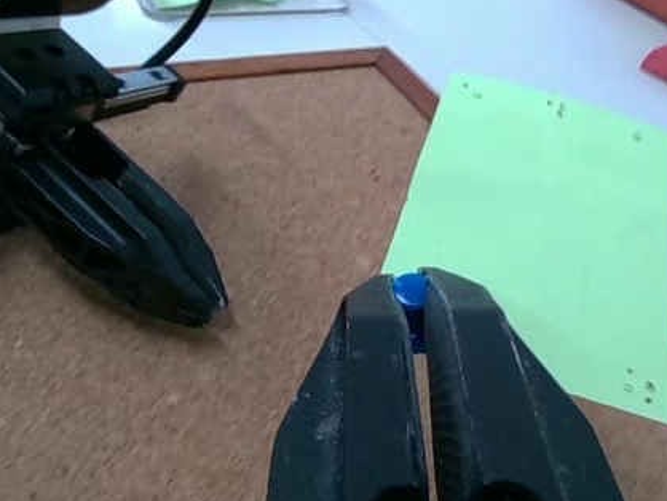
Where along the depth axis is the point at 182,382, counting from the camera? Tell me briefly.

18.4 cm from the camera.

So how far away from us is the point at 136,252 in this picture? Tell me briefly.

The depth is 17.8 cm.

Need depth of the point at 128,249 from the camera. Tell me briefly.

It's 17.8 cm away.

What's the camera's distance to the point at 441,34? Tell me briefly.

Estimated at 42.1 cm.

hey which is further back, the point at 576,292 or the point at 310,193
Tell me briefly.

The point at 310,193 is deeper.

